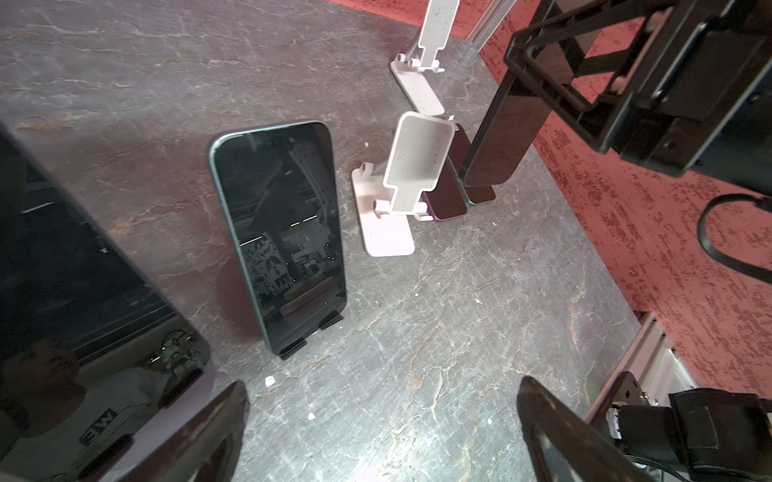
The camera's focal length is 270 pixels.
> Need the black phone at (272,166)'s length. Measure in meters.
Roughly 0.148 meters.
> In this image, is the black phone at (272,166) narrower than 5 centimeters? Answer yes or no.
No.
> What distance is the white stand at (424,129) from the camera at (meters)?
Roughly 0.251 meters.
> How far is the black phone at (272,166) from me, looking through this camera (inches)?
Roughly 5.8 inches.
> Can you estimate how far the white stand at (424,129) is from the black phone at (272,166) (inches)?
Roughly 6.1 inches.
